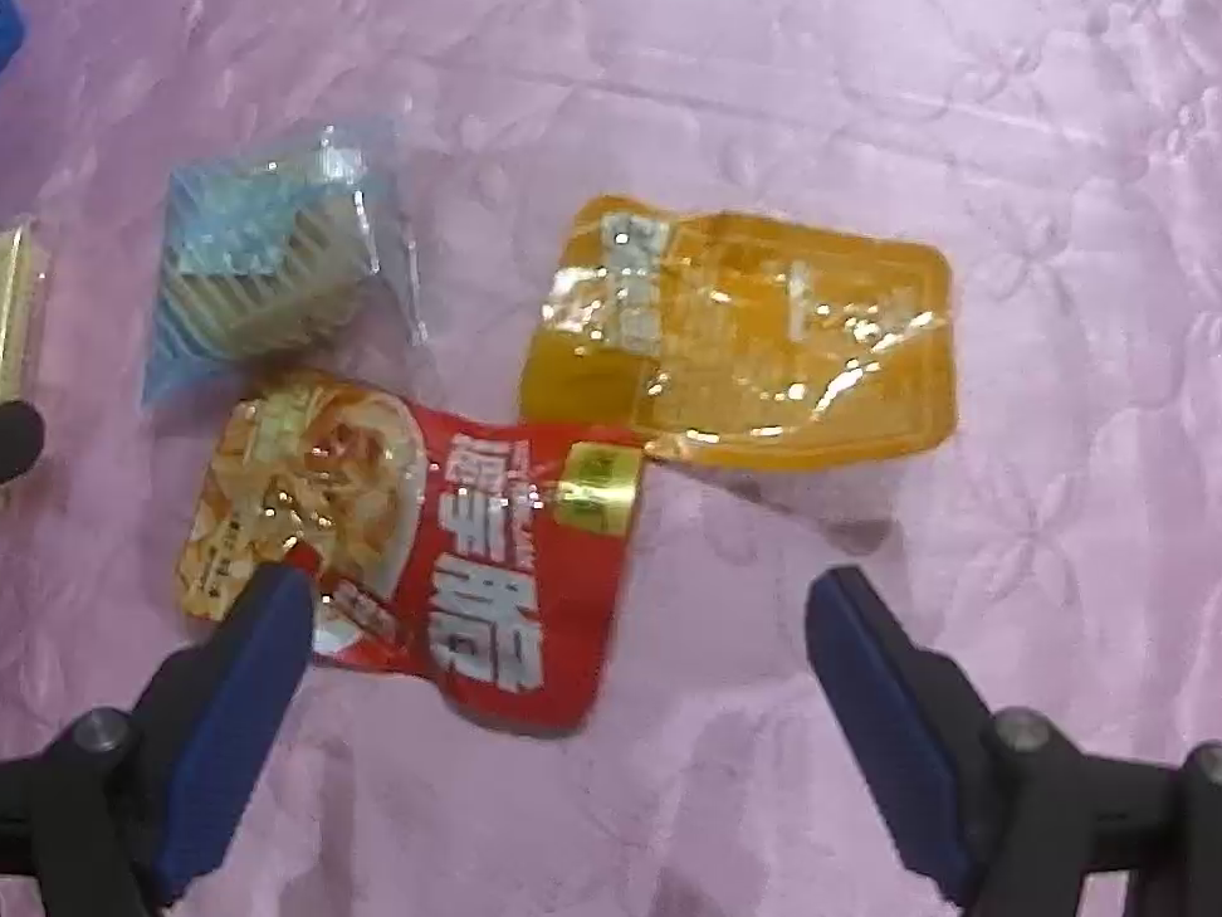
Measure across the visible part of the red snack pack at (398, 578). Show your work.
Physical span ≈ 5.5 cm
Opposite edges: (379, 671), (433, 411)
Apparent span = √((433 − 379)² + (671 − 411)²) = 266 px
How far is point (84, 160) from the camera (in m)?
0.211
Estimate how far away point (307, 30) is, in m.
0.227
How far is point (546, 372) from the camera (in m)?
0.161
